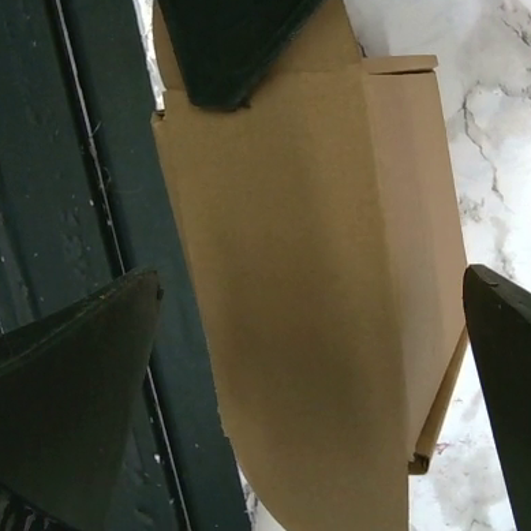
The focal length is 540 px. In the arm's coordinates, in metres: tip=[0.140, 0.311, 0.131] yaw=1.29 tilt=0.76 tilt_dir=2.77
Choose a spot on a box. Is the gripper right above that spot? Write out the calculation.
Box: at (299, 328)
Where the gripper would land: (308, 277)
Offset right in the image: about -0.003 m
Offset up in the image: about -0.012 m
Image right, in the arm's axes = (cos(yaw), sin(yaw)) = (cos(1.29), sin(1.29)) = (0.277, 0.961)
Image up, in the arm's axes = (-sin(yaw), cos(yaw)) = (-0.961, 0.277)
Move = offset right * image right + offset up * image up = -0.003 * (0.277, 0.961) + (-0.012) * (-0.961, 0.277) = (0.011, -0.006) m
Goal = tip + move = (0.140, 0.311) + (0.011, -0.006) = (0.151, 0.305) m
Length of the move = sqrt(0.011^2 + (-0.006)^2) = 0.013 m
Lined up (within 0.02 m)? 0.013 < 0.02, so yes
